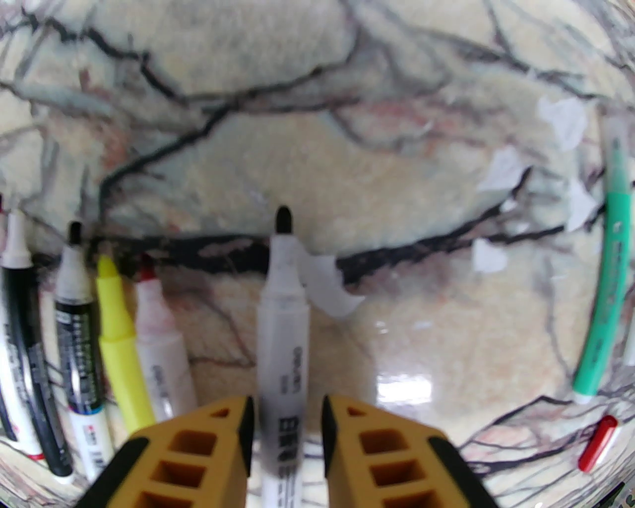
Would a gripper nudging the red-tipped marker at pixel column 158, row 337 straight to the image's vertical midline push it right or left?
=> right
If the red-tipped marker at pixel column 158, row 337 were pushed toward the left edge of the photo, would it get horizontally farther from the black-tipped marker at pixel column 284, row 317?
=> yes
